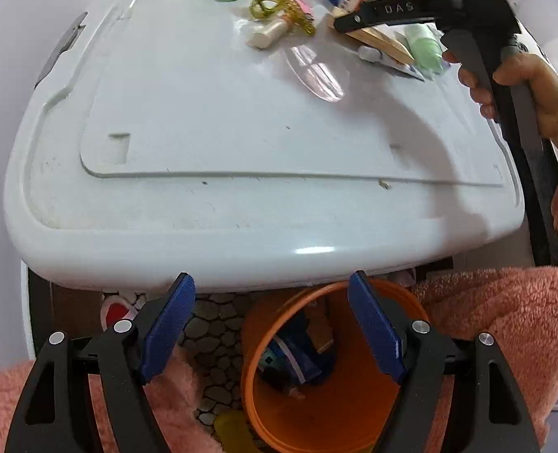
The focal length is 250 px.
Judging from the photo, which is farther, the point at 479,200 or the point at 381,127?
the point at 479,200

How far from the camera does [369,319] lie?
0.298 feet

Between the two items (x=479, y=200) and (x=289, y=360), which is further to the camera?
(x=289, y=360)

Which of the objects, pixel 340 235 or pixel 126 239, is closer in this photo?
pixel 126 239

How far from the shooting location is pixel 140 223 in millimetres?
134

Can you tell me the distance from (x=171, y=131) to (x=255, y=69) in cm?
9.1

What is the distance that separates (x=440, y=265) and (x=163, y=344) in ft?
2.085

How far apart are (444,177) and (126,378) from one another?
28.6 centimetres

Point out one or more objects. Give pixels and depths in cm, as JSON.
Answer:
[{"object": "pebble-pattern mat", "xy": [214, 340], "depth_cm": 44.0}, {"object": "orange bin", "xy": [333, 410], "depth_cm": 30.7}]

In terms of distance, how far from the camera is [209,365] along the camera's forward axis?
1.393ft

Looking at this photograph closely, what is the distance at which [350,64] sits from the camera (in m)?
0.217

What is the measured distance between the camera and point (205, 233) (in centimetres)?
14.2

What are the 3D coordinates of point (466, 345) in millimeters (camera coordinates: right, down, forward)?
(67, 44, 64)

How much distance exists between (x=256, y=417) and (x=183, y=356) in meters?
0.233

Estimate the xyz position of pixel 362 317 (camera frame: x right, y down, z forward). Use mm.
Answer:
(35, 38, 98)

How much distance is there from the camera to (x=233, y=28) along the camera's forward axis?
18.8cm

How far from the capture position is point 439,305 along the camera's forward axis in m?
0.324

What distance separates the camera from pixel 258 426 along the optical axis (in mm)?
189
